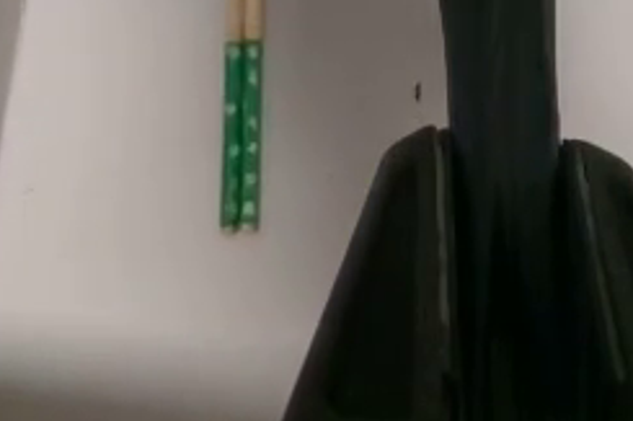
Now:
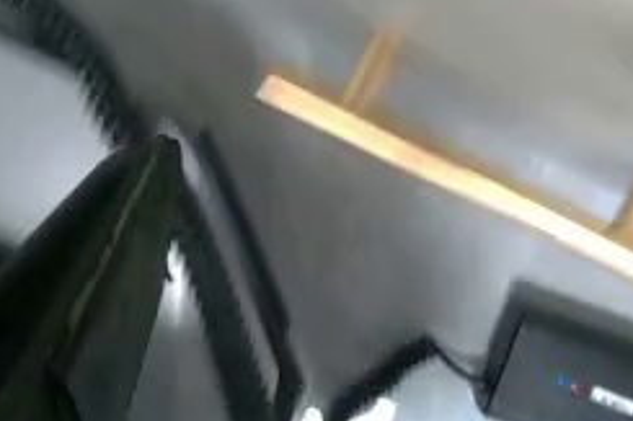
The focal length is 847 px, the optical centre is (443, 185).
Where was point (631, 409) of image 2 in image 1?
out of view
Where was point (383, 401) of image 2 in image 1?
out of view
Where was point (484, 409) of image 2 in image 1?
out of view
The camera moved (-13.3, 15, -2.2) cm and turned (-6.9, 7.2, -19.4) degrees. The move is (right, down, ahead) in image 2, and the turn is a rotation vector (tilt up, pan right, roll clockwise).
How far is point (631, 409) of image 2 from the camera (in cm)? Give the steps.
In image 1: out of view, so can't triangulate
Estimated depth: about 75.9 cm
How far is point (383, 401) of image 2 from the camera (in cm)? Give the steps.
In image 1: out of view, so can't triangulate
Estimated depth: about 74.3 cm
